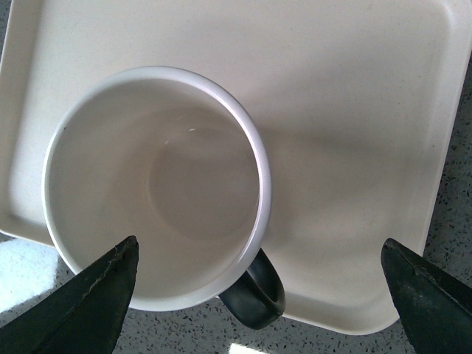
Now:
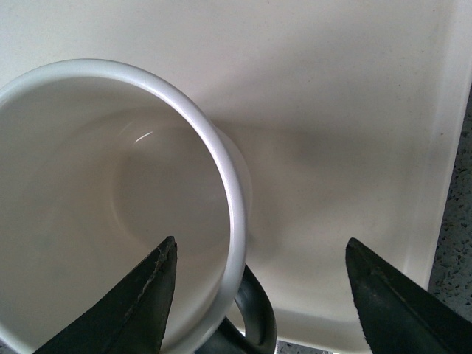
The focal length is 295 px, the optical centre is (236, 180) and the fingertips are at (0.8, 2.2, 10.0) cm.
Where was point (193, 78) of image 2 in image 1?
[225, 88]
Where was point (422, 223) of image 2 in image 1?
[414, 222]
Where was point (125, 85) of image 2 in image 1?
[186, 87]
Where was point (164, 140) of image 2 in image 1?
[197, 137]
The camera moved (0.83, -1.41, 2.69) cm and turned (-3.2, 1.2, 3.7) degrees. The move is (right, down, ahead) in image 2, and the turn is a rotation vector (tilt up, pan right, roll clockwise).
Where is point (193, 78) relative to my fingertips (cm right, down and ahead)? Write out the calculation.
Same point in image 1: (225, 88)
Lens distortion: small
With the camera's turn undone = (225, 88) rotated by (3.2, -1.2, -3.7) degrees = (212, 71)
Parallax in x = 212 - 193 = 19 px
Pixels from centre = 212 - 236 = -24 px
Depth = (focal length * move right - pixels from centre * move ahead) / parallax = (295 * 0.83 - (-24) * 2.69) / 19 = (244.85 - (-64.56)) / 19 = 309.41 / 19 = 16.3 cm
Right of the camera = (x - centre x) * depth / focal length = (193 - 236) * 16.3 / 295 = -2.4 cm
Down from the camera = (y - centre y) * depth / focal length = (78 - 180) * 16.3 / 295 = -5.6 cm
Offset = (right, down, depth) - fingertips = (-2.4, -5.6, 16.3) - (0.8, 2.2, 10.0) = (-3.2, -7.8, 6.3) cm
Between the fingers? no
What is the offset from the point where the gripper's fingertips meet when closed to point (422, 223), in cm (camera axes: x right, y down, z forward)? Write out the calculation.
Same point in image 1: (414, 222)
Lens distortion: small
With the camera's turn undone = (414, 222) rotated by (3.2, -1.2, -3.7) degrees = (407, 194)
Parallax in y = 194 - 223 = -29 px
Pixels from centre = 194 - 180 = 14 px
Depth = (focal length * move down - pixels from centre * move ahead) / parallax = (295 * (-1.41) - 14 * 2.69) / (-29) = (-415.95 - 37.66) / (-29) = -453.61 / (-29) = 15.6 cm
Right of the camera: about 10.0 cm
Down from the camera: about 2.3 cm
Offset = (right, down, depth) - fingertips = (10.0, 2.3, 15.6) - (0.8, 2.2, 10.0) = (9.2, 0.1, 5.6) cm
Between the fingers? no
